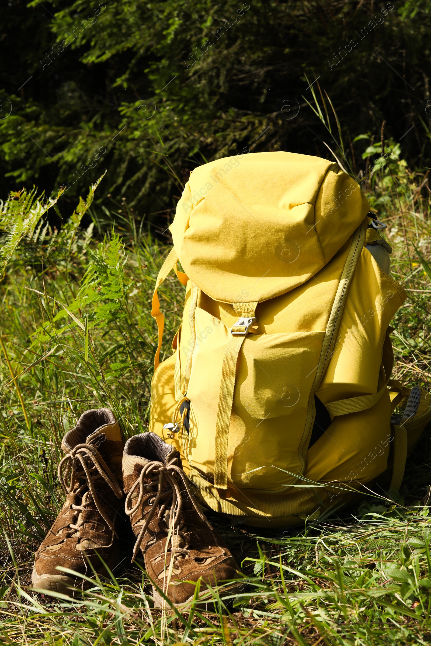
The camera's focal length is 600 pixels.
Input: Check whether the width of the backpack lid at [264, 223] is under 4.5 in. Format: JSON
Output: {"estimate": false}
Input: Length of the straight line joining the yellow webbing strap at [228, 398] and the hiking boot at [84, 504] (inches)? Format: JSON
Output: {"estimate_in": 9.6}
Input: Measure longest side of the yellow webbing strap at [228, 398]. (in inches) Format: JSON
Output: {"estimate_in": 9.5}
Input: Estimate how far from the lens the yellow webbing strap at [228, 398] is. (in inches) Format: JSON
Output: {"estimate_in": 30.7}
